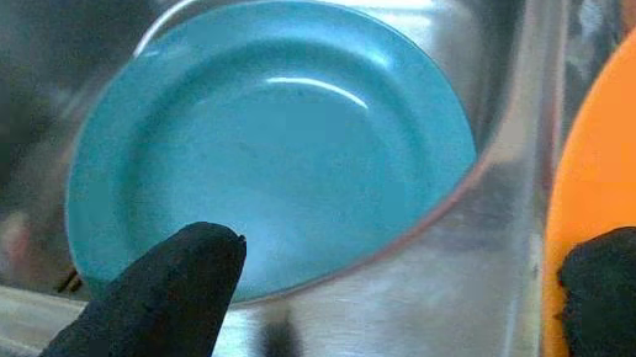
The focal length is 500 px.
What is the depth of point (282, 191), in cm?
28.1
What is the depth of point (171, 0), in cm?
42.8
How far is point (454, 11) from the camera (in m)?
0.371
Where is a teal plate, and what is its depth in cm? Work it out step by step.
Position in the image: (273, 139)
Edge pixels: (65, 208), (450, 87)
Size in pixels = √((450 - 65)² + (208 - 87)²) = 404 px
Physical size ≈ 22.0 cm
Depth = focal length × physical size / size in pixels = 500 × 22.0 / 404 = 27.2 cm
